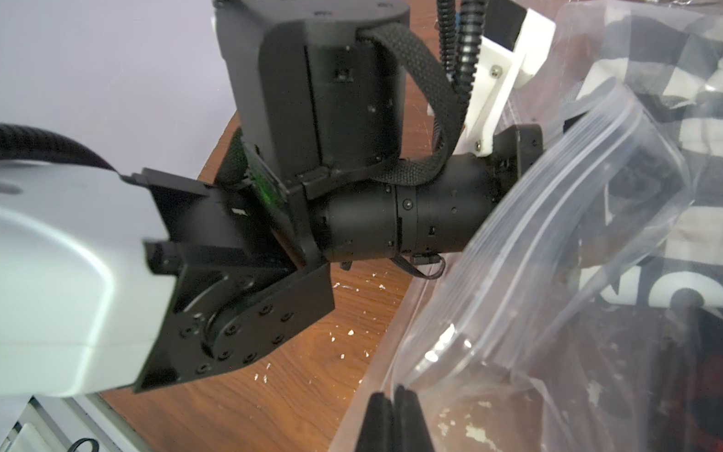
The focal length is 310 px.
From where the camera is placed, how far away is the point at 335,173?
0.403ft

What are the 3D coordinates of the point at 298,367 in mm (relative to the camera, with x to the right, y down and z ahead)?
(-65, 138, 321)

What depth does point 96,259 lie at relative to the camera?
0.259 ft

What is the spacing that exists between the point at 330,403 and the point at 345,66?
28.4 centimetres

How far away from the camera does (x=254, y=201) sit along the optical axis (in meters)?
0.144

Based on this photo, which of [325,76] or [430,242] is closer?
[325,76]

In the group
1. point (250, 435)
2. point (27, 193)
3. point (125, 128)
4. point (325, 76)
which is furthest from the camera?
point (125, 128)

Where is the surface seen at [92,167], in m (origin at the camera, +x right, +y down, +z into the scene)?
(-0.087, -0.018, 0.104)

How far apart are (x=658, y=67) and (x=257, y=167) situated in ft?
1.044

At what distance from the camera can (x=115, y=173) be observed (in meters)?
0.109

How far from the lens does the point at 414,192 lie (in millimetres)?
139

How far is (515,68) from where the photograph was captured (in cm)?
15.1

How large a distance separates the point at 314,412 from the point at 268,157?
0.857 ft

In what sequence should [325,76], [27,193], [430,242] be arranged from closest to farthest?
[27,193] → [325,76] → [430,242]

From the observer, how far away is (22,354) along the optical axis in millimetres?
79

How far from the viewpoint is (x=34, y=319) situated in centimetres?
7.7

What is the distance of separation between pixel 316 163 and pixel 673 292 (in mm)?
226

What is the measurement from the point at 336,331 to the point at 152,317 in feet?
0.798

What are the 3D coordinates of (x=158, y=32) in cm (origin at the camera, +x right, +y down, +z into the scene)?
(-31.8, -28.3, 50.5)

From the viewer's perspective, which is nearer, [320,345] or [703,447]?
[703,447]

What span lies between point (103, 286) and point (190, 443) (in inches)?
13.31

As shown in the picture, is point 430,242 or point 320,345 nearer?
point 430,242

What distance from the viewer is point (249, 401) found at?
324 millimetres
